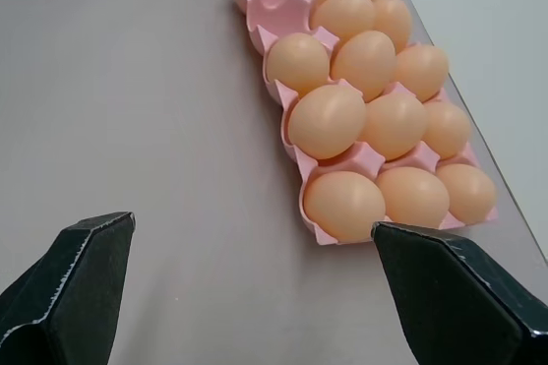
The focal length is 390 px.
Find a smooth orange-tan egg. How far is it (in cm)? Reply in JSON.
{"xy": [395, 126], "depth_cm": 23.1}
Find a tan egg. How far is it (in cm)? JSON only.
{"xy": [470, 186], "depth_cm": 23.1}
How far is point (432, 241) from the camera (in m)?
0.08
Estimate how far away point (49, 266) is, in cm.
6.5
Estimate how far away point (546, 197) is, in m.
0.31
